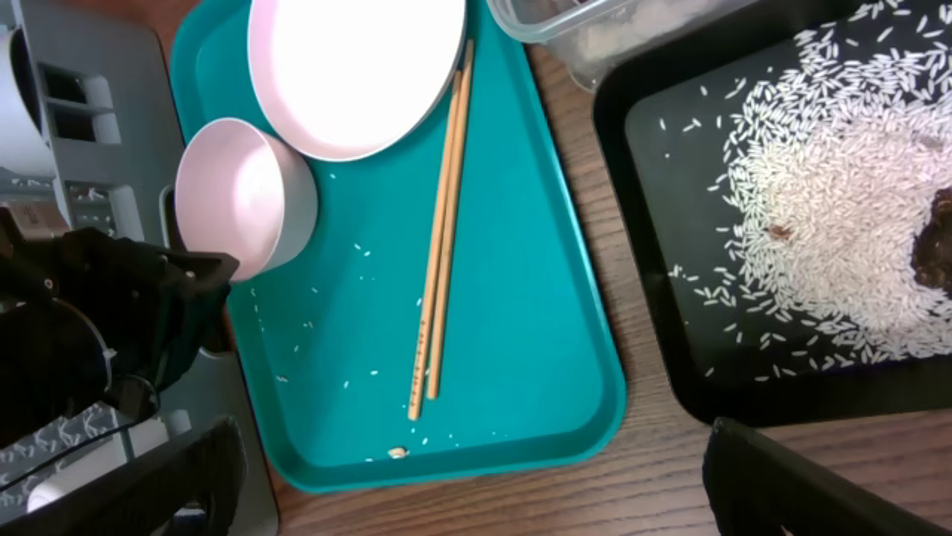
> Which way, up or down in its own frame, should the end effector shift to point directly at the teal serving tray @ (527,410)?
The gripper should go down.
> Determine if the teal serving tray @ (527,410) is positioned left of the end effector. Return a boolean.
false
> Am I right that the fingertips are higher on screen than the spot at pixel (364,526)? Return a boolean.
True.
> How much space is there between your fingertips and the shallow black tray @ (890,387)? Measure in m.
About 0.237 m straight-line.
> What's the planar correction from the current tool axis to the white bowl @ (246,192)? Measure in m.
Go 0.188 m left and 0.039 m down.
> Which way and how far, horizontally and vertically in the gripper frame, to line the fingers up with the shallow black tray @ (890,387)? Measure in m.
Go 0.196 m right and 0.074 m down.
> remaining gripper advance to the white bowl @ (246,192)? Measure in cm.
Roughly 31.2 cm.
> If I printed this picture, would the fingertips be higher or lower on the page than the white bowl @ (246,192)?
The fingertips are lower in the picture.
